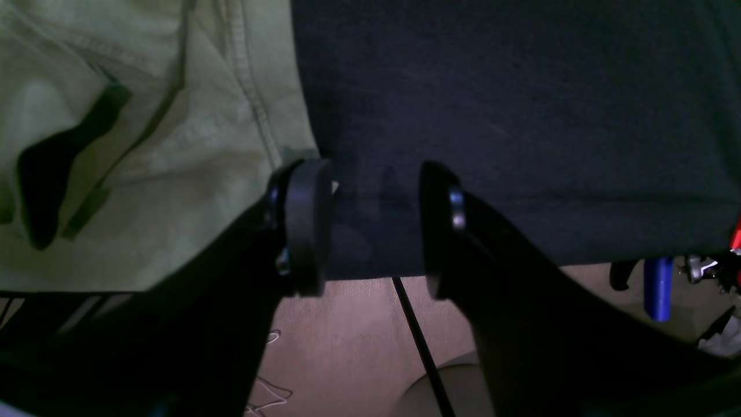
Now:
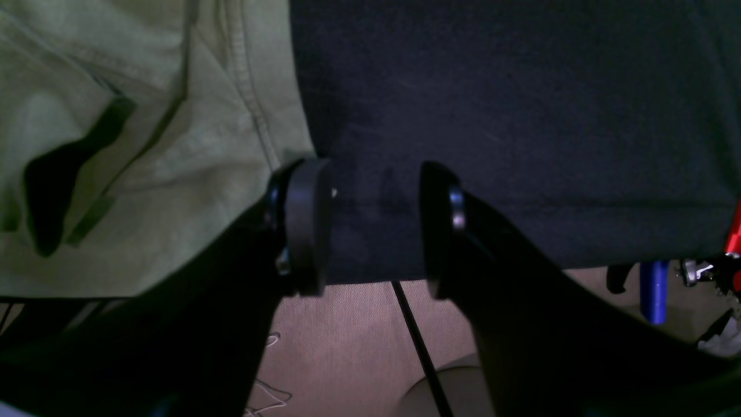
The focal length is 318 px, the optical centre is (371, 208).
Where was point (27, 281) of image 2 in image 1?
[22, 275]
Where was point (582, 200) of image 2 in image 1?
[588, 194]
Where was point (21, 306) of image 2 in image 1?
[21, 300]
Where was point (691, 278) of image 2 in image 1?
[695, 275]
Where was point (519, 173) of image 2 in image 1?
[525, 166]
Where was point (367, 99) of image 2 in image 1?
[370, 89]
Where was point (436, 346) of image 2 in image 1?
[436, 343]
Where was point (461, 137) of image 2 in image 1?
[466, 129]
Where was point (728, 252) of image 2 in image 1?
[732, 249]
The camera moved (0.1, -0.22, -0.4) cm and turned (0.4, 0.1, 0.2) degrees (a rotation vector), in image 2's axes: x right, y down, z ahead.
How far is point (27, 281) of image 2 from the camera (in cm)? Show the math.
Match in image 1: (22, 275)
Lens distortion: too large to triangulate
Estimated depth ~ 16.0 cm
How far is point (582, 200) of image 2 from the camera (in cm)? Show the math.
Match in image 1: (588, 194)
Lens distortion: small
With the camera's turn undone = (588, 194) rotated by (-0.4, -0.1, -0.2) degrees = (587, 195)
Disparity in x = 587 - 582 = 5 px, too small to triangulate
Estimated depth ~ 20.7 cm
